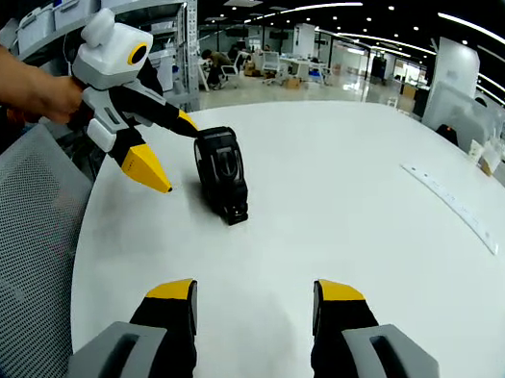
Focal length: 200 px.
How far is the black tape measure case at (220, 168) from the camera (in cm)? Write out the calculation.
Real span ≈ 11.3 cm
Opposite edges: (212, 128), (232, 224)
Span in the image = sqrt((232 - 212)^2 + (224 - 128)^2) = 98 px
Distance = focal length * real span / span in the image = 200 * 11.3 / 98 = 23.1 cm
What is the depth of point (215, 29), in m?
4.635
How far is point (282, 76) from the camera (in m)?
4.301
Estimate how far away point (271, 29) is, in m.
4.789
